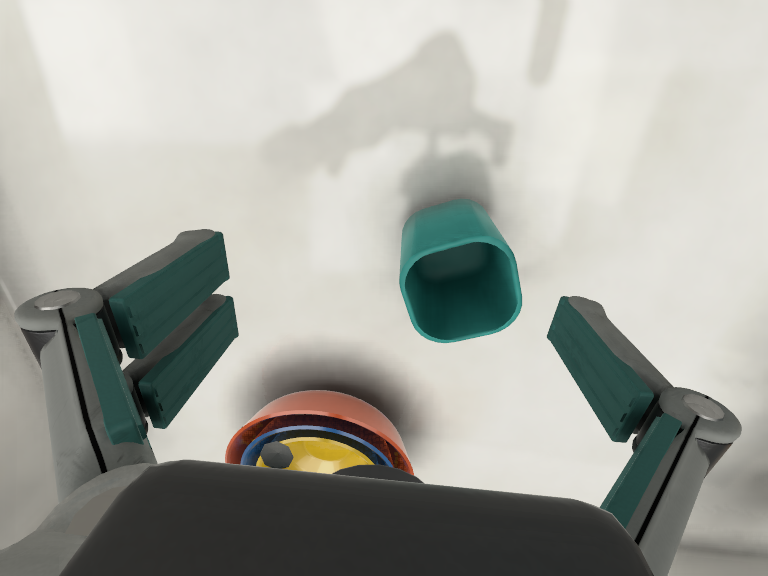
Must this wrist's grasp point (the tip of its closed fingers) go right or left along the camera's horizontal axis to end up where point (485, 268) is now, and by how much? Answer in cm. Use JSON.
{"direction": "right", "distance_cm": 6.3}

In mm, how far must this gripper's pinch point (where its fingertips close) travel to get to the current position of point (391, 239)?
107

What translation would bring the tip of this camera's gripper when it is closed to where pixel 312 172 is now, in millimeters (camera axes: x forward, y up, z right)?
(83, 75, -46)

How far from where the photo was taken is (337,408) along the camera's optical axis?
0.250m

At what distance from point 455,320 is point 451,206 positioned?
65 millimetres

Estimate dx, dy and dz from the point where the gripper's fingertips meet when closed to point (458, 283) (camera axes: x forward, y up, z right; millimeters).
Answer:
(97, 8, 46)

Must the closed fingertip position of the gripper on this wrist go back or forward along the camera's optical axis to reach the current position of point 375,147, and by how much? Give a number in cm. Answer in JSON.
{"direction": "forward", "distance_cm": 7.3}

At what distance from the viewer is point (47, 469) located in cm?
32.3

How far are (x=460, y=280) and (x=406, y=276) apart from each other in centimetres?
6.4

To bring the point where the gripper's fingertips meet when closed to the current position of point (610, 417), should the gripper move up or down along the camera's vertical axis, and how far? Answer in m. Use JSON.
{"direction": "down", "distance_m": 0.030}

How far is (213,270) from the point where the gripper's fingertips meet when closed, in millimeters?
62

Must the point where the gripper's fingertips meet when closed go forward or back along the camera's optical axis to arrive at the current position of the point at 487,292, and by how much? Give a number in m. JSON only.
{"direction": "forward", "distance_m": 0.075}

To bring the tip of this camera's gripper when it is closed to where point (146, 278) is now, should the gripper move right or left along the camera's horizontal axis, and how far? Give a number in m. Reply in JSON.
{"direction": "left", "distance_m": 0.064}

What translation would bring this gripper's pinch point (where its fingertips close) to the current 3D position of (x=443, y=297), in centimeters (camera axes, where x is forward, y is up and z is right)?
(8.7, -0.1, 3.4)

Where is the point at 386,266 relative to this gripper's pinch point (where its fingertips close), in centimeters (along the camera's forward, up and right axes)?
(11.0, 2.0, -0.1)

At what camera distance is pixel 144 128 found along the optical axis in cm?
20.9

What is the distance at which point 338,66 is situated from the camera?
188 mm

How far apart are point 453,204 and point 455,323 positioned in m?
0.069

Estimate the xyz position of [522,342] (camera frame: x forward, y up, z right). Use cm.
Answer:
(26.6, -4.1, 10.4)

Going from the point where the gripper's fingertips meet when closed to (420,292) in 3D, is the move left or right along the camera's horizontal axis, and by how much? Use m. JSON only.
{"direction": "right", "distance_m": 0.020}
